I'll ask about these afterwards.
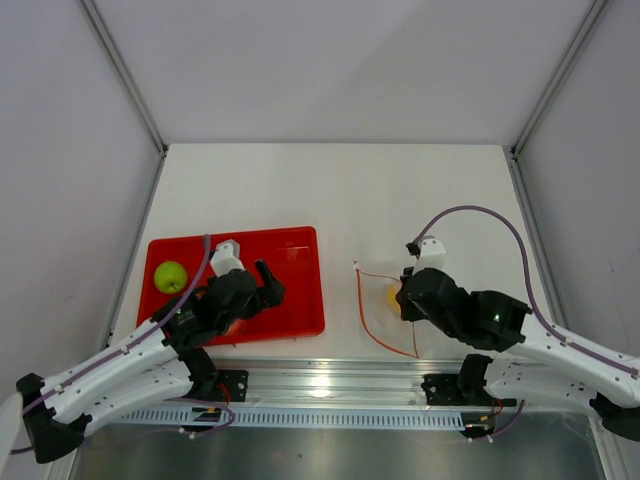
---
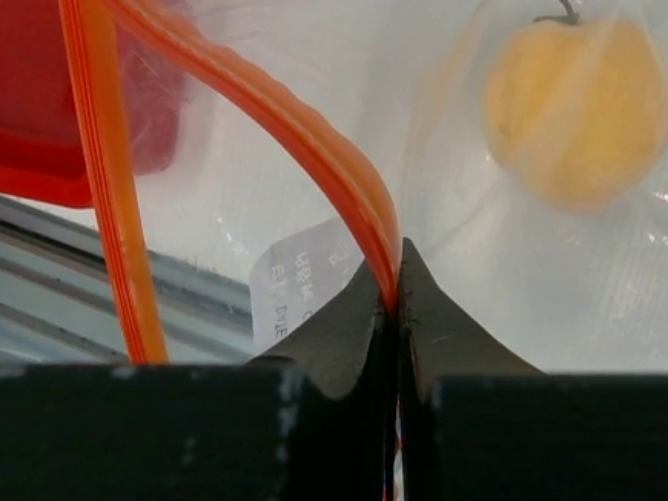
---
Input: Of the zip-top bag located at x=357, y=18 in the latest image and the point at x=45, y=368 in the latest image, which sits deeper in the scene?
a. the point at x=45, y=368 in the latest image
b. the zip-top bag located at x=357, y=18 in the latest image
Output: b
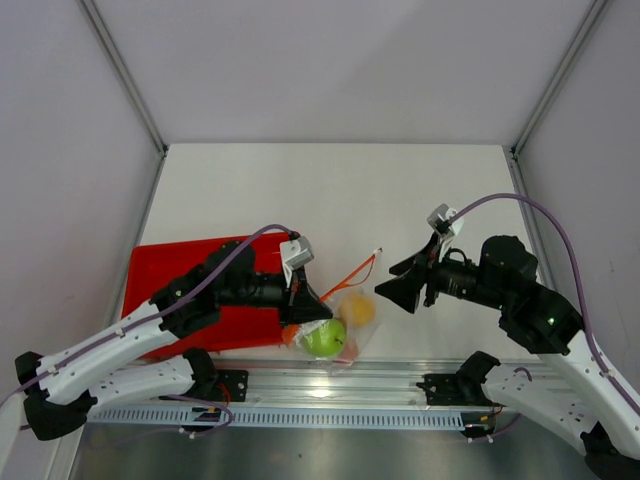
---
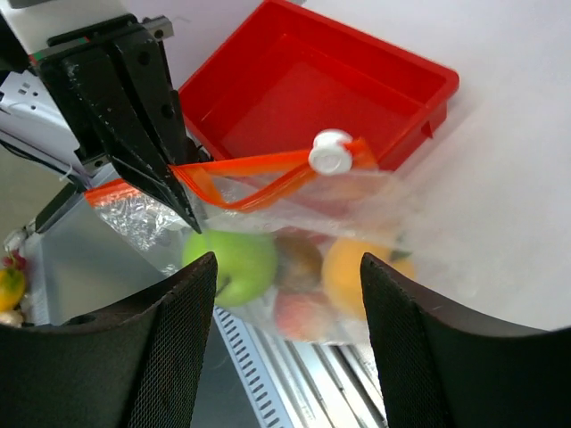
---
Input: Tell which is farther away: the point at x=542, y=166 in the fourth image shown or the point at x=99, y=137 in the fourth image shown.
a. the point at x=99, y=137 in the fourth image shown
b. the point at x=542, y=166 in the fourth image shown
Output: b
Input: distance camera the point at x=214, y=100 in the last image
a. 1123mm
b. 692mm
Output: b
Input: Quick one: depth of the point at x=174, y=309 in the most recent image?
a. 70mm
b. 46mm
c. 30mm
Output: a
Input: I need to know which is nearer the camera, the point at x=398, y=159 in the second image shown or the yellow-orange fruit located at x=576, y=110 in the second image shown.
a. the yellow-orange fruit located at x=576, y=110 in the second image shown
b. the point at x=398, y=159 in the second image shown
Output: a
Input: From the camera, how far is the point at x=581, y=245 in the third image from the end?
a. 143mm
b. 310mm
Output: b
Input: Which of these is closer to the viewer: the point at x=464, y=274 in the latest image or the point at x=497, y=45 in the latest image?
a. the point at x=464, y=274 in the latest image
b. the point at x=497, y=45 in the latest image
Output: a
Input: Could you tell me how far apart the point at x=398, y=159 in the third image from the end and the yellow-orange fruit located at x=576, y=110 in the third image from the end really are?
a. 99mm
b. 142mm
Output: a
